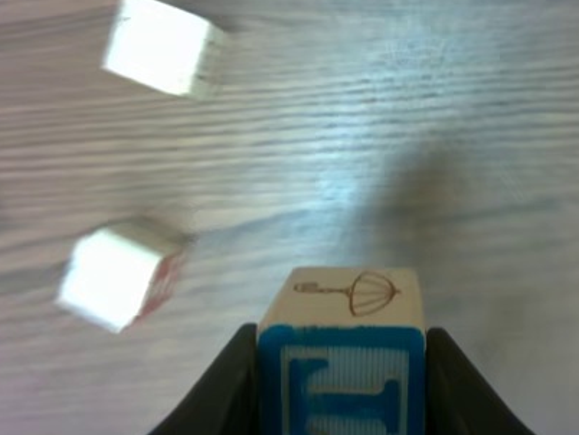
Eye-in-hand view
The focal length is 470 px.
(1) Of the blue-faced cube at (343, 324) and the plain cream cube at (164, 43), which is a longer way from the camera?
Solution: plain cream cube
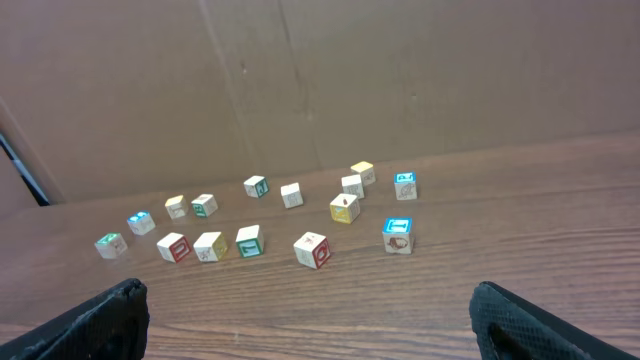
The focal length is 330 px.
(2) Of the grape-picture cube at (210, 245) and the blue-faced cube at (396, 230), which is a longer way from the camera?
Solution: grape-picture cube
